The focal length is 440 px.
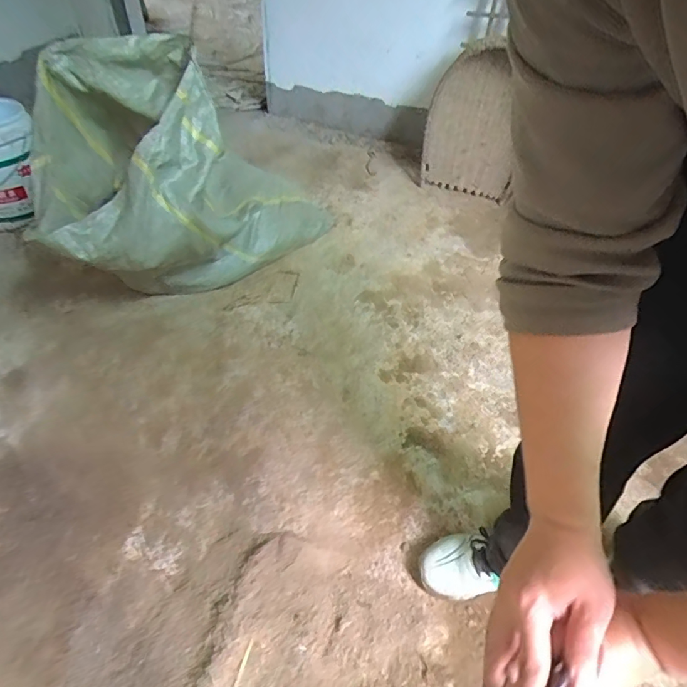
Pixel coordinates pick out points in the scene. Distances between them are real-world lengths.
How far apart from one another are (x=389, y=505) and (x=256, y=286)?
0.836m

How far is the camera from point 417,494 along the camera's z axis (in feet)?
3.334

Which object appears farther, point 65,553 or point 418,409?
point 418,409

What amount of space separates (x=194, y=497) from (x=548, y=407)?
2.705ft

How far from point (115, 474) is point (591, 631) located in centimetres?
97.3

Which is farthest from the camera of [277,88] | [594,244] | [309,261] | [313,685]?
[277,88]

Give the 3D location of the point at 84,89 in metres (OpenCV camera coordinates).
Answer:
(-0.617, -0.604, 1.054)

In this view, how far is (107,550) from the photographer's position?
89.5cm

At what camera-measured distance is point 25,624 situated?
2.598ft

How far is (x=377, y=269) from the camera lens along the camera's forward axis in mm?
1547

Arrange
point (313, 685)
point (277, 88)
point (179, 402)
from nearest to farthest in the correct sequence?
point (313, 685) → point (179, 402) → point (277, 88)

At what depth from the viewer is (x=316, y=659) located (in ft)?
2.559

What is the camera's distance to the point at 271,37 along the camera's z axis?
2212 millimetres

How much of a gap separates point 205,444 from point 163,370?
26.4cm

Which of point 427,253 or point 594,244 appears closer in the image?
point 594,244

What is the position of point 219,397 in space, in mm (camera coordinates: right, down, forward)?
(-326, 143, 1164)

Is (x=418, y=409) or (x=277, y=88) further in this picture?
(x=277, y=88)

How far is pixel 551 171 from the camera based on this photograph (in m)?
0.292

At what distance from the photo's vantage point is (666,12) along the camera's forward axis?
0.192 meters

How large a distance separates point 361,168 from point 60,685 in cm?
207.9

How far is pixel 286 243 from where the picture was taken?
5.083 feet

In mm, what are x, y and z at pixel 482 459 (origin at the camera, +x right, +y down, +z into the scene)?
(344, 286, 1096)

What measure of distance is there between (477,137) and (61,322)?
1.787 m
